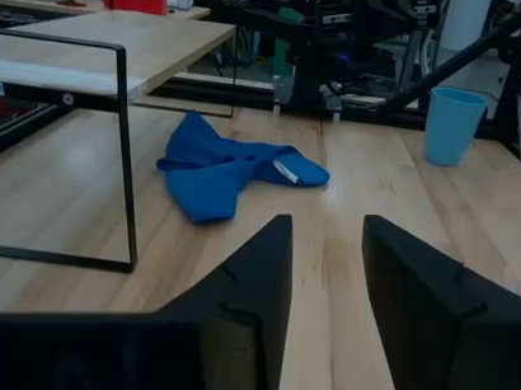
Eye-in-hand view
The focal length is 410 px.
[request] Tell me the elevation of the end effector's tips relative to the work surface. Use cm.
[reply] around 18.2 cm
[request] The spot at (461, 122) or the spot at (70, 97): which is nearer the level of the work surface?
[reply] the spot at (461, 122)
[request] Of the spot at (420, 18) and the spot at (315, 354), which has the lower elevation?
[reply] the spot at (315, 354)
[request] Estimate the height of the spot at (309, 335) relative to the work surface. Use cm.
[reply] around 0.0 cm
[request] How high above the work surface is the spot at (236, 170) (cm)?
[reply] around 1.6 cm
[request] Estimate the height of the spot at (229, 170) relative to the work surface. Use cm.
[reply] around 1.6 cm
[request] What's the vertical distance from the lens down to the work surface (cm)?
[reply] around 24.7 cm
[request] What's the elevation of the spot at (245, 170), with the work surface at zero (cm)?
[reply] around 1.5 cm
